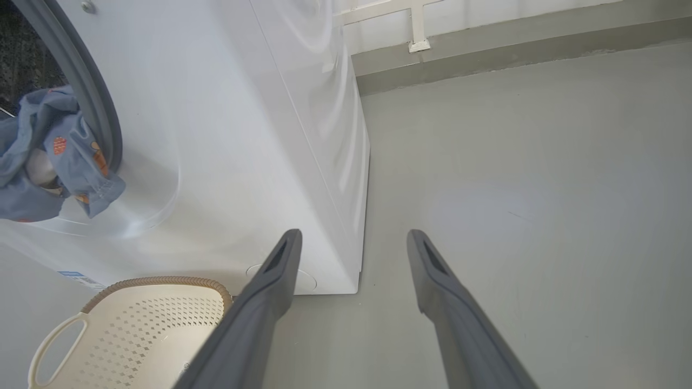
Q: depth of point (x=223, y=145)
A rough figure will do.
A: It's about 22 cm away.
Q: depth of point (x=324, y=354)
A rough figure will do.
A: It's about 38 cm away.
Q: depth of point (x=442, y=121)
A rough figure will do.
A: It's about 70 cm away.
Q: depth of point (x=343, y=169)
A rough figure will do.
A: It's about 39 cm away.
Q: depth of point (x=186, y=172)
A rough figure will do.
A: It's about 25 cm away.
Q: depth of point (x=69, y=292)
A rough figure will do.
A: It's about 63 cm away.
